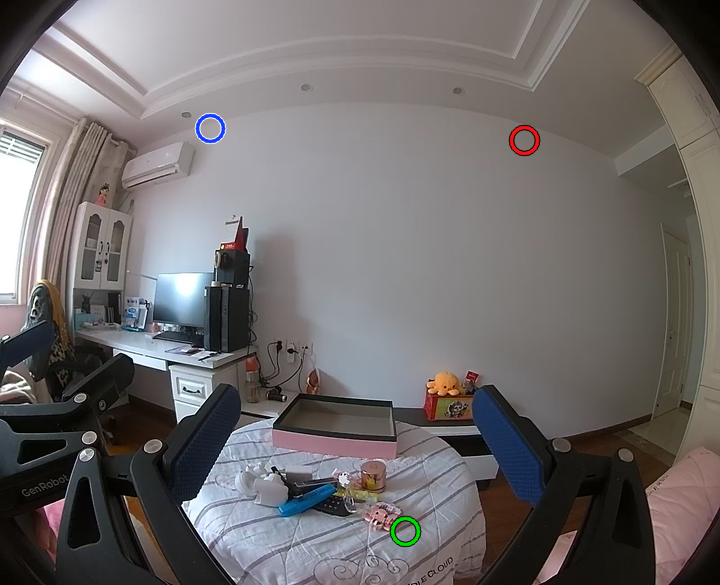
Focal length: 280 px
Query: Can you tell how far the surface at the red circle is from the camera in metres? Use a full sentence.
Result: The surface at the red circle sits 1.58 m from the camera.
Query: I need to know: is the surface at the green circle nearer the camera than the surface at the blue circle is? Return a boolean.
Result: True
